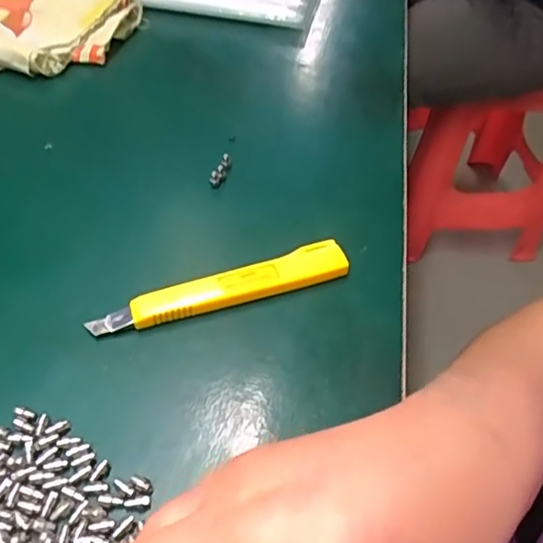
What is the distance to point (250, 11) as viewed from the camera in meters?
0.476

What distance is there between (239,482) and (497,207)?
3.716 feet

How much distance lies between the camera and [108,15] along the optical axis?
44.9cm

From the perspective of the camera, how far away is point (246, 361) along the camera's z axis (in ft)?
0.869

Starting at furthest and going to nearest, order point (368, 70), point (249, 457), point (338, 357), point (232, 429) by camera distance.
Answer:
point (368, 70)
point (338, 357)
point (232, 429)
point (249, 457)

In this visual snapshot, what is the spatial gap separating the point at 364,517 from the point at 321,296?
0.148 metres

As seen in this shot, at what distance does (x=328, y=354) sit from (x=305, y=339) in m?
0.013

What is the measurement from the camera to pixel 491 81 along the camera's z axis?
89.9 cm

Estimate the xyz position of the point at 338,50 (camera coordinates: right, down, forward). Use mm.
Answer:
(54, -178, 450)

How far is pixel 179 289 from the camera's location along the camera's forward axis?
0.919 ft

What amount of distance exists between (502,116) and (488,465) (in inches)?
50.99

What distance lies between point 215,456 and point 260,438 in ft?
0.069

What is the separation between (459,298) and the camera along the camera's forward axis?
143.5 cm

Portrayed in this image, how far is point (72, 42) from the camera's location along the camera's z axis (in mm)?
434

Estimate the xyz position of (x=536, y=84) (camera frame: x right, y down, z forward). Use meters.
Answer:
(0.443, -0.312, 0.934)

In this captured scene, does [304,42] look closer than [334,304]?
No

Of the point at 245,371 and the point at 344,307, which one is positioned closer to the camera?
the point at 245,371

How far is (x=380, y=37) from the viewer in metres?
0.461

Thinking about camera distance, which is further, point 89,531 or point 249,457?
point 89,531

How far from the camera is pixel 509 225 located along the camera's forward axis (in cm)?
120.7

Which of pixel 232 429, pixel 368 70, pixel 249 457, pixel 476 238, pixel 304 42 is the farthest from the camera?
pixel 476 238

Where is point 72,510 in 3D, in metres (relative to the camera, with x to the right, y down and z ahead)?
(-0.079, 0.094, 0.220)

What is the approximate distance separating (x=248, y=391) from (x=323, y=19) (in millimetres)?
362
